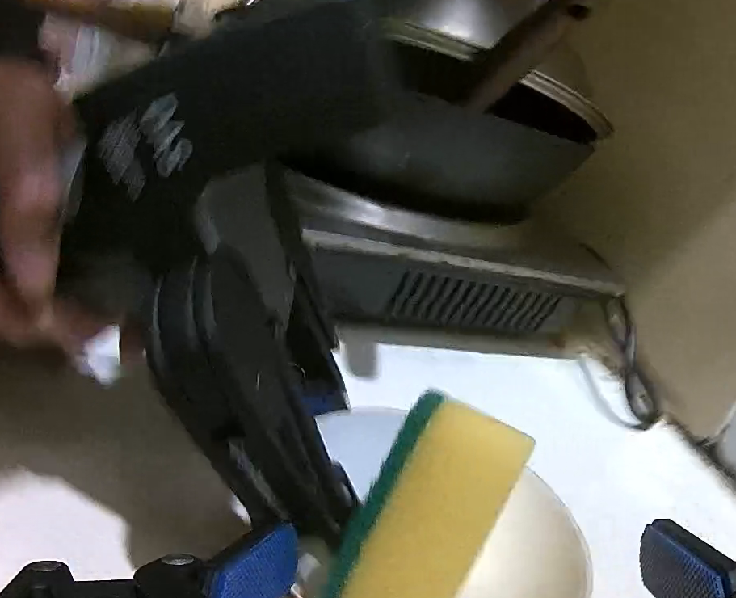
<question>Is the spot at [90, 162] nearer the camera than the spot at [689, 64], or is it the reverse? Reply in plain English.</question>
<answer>Closer: the spot at [90, 162]</answer>
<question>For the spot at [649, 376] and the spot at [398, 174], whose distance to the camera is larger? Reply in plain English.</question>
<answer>The spot at [649, 376], it's more distant.</answer>
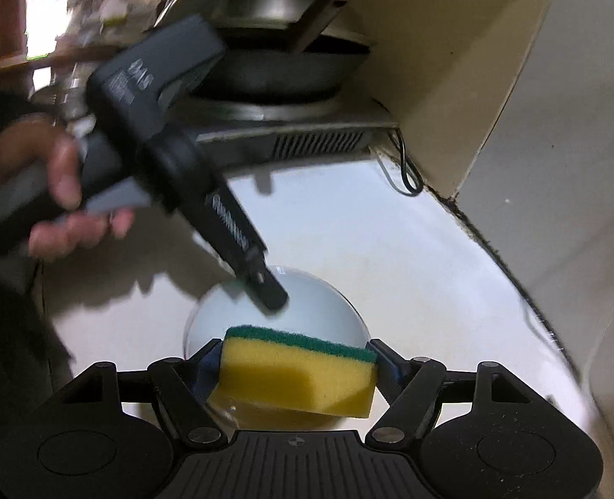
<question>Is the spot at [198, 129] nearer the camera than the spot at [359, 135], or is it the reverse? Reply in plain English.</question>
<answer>Closer: the spot at [198, 129]</answer>
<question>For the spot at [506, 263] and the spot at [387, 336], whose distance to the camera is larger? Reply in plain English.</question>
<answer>The spot at [506, 263], it's more distant.</answer>
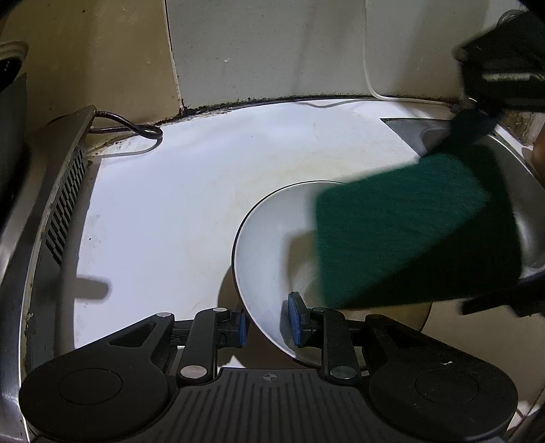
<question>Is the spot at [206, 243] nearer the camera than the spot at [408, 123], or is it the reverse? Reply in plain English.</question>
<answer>Closer: the spot at [206, 243]</answer>
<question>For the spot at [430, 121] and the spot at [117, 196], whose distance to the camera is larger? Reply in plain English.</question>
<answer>The spot at [430, 121], it's more distant.</answer>
